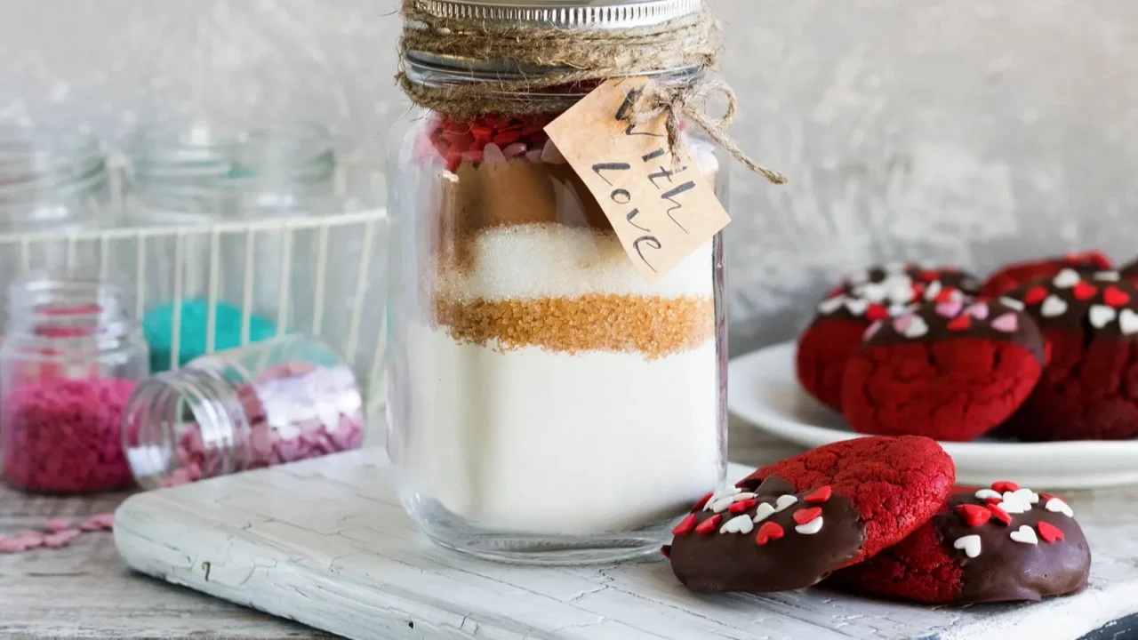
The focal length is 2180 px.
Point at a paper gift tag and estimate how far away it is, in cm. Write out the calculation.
Position in the image: (638, 178)
Opposite edges: (584, 98), (691, 253)
Apparent span = √((691 − 584)² + (253 − 98)²) = 188 px
True span ≈ 4.5 cm
Distance = focal length × true span ÷ apparent span = 2180 × 4.5 ÷ 188 = 52.2 cm
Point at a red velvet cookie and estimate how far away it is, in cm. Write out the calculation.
Position in the image: (982, 554)
Opposite edges: (829, 579), (1082, 535)
Apparent span = √((1082 − 829)² + (579 − 535)²) = 257 px
True span ≈ 6.0 cm
Distance = focal length × true span ÷ apparent span = 2180 × 6.0 ÷ 257 = 50.9 cm
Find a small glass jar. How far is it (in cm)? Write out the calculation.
Position in the image: (243, 412)
Opposite edges: (124, 440), (358, 388)
Apparent span = √((358 − 124)² + (440 − 388)²) = 240 px
True span ≈ 7.4 cm
Distance = focal length × true span ÷ apparent span = 2180 × 7.4 ÷ 240 = 67.2 cm
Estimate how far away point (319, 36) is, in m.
0.80
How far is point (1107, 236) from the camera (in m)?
0.86
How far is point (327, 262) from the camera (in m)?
0.80
